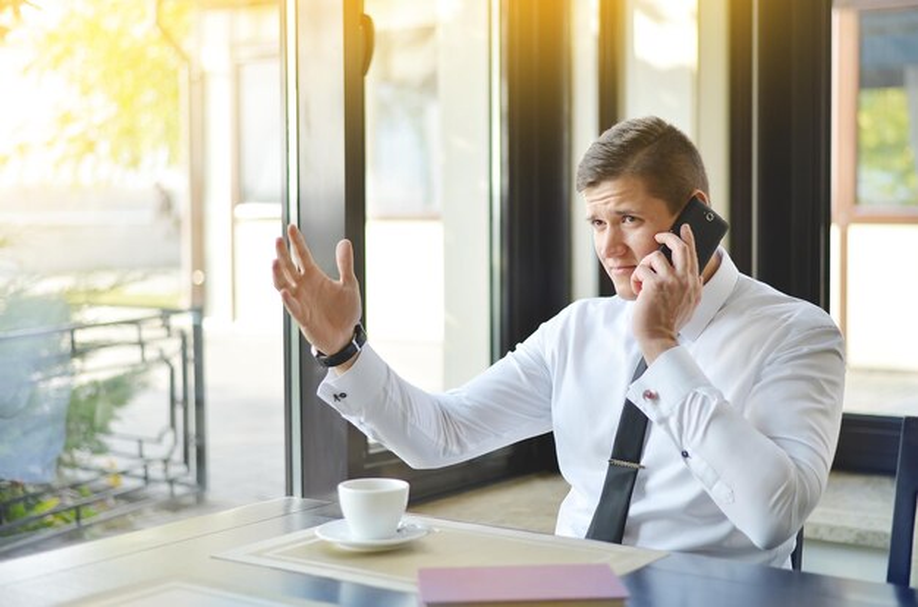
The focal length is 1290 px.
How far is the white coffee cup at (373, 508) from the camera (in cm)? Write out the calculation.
Edges: (338, 500), (408, 500)
True span ≈ 8.6 cm
Span in the image = 408 - 338 = 70 px
Depth = focal length * true span / span in the image = 1290 * 8.6 / 70 = 158.5 cm
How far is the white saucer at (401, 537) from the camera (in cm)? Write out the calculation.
Edges: (314, 533), (427, 534)
True span ≈ 14.1 cm
Span in the image = sqrt((427 - 314)^2 + (534 - 533)^2) = 113 px
Depth = focal length * true span / span in the image = 1290 * 14.1 / 113 = 161.0 cm
